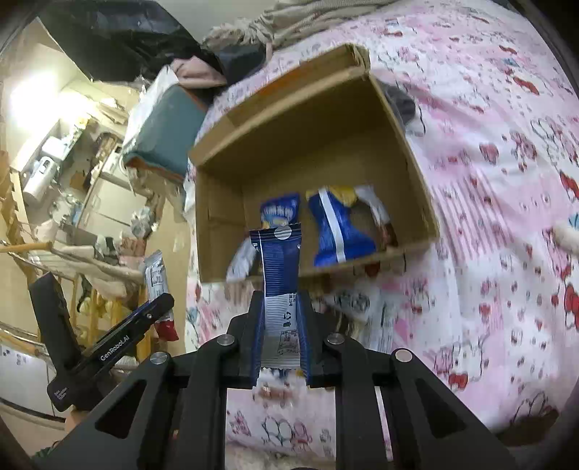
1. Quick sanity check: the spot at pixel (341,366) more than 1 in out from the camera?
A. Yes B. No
A.
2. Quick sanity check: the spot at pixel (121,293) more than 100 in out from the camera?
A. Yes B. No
B.
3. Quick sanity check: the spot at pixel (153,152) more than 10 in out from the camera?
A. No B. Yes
B.
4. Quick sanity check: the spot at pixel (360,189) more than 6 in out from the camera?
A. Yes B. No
A.
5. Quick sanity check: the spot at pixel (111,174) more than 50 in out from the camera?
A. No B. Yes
B.
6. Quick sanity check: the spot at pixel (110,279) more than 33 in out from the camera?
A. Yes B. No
A.
